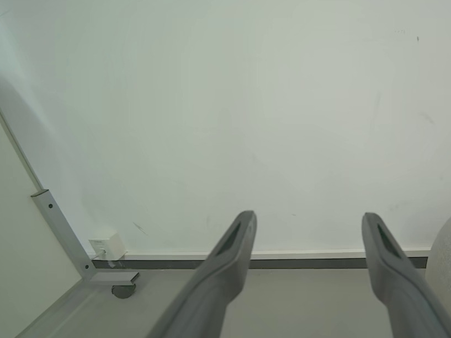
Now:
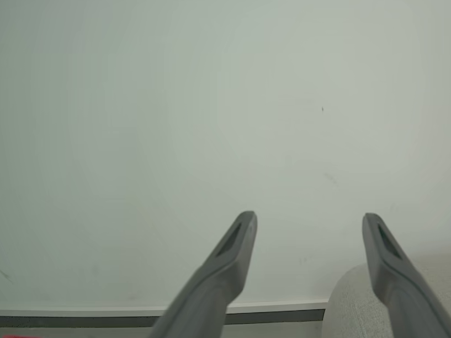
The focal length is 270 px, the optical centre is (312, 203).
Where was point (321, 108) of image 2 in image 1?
[418, 36]
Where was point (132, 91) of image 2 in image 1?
[226, 47]
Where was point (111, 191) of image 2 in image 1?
[215, 147]
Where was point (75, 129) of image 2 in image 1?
[181, 92]
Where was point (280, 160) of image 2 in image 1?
[372, 101]
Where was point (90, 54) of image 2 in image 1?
[185, 15]
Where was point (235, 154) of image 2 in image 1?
[325, 100]
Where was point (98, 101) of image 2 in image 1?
[197, 62]
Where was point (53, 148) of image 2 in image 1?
[165, 112]
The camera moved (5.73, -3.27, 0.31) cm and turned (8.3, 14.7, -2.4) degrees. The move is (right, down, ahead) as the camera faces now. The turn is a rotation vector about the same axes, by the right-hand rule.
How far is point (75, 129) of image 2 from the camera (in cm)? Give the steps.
Same point in image 1: (181, 92)
Lens distortion: too large to triangulate
Estimated depth: about 59.0 cm
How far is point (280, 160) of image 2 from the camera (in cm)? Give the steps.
Same point in image 1: (372, 101)
Lens distortion: small
With the camera's turn undone = (372, 101) rotated by (-8.3, -14.7, 2.4) degrees = (304, 147)
Parallax in x = 304 - 280 = 24 px
Pixels from centre = 304 - 312 = -8 px
Depth = (focal length * move right - pixels from centre * move ahead) / parallax = (270 * 5.73 - (-8) * 0.31) / 24 = (1547.1 - (-2.48)) / 24 = 1549.58 / 24 = 64.6 cm
